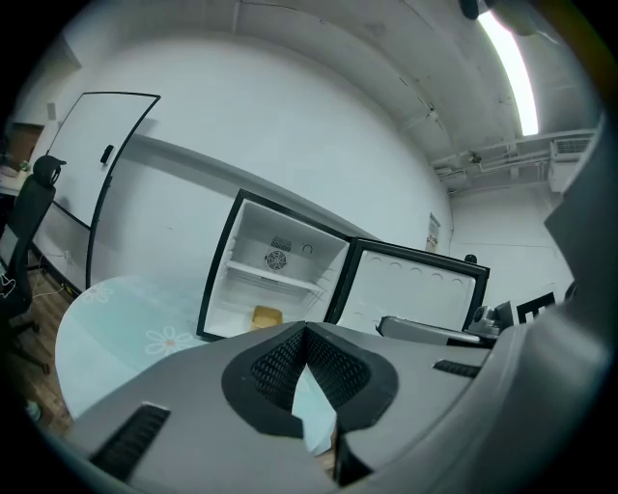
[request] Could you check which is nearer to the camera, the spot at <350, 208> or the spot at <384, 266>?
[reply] the spot at <384, 266>
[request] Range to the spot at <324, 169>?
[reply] 1.00 m
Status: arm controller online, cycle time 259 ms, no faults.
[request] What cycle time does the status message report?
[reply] The reported cycle time is 259 ms.
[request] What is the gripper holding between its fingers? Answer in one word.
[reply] Nothing
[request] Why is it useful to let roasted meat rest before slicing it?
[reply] Resting helps the meat keep more of its juices when it is cut.
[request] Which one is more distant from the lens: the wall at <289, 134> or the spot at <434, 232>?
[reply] the spot at <434, 232>
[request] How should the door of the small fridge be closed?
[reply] Swing it shut gently, making sure nothing is in the way of the door.
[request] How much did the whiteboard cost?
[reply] I can't tell the whiteboard's price from the photo.
